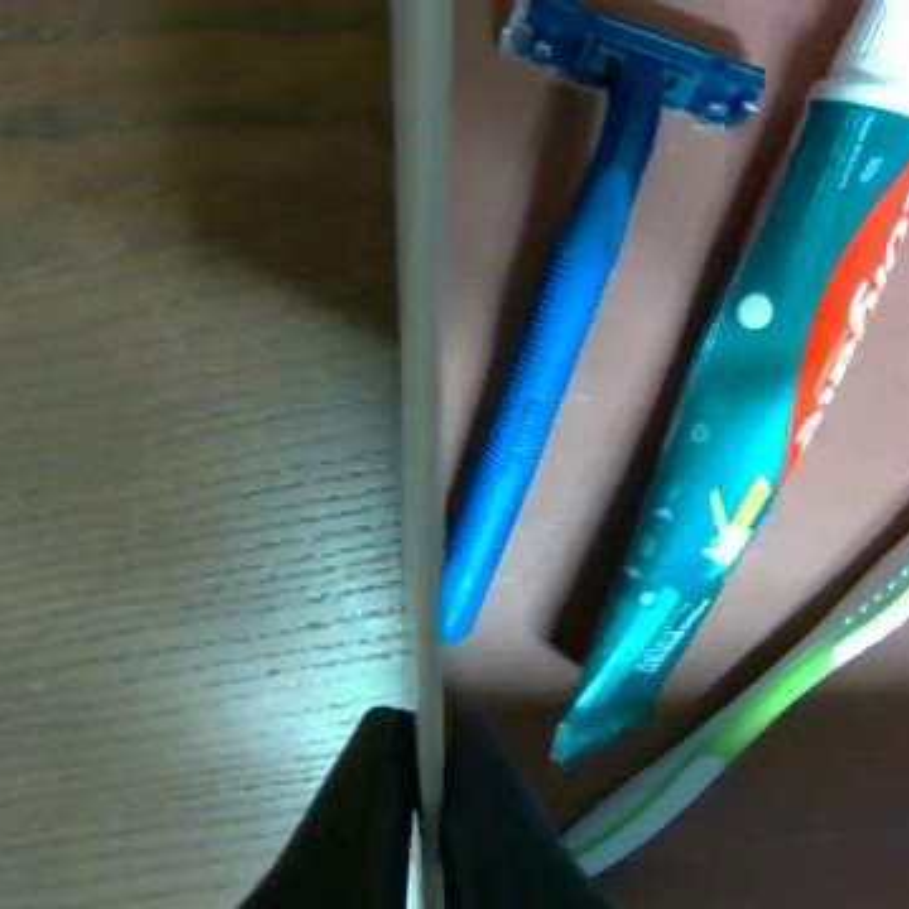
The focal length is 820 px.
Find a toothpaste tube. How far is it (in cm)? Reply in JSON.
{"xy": [786, 329], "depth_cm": 13.8}
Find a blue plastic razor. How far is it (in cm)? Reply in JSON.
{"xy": [645, 66], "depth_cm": 13.4}
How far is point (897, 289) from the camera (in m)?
0.154
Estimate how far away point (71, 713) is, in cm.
17.3
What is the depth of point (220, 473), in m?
0.159
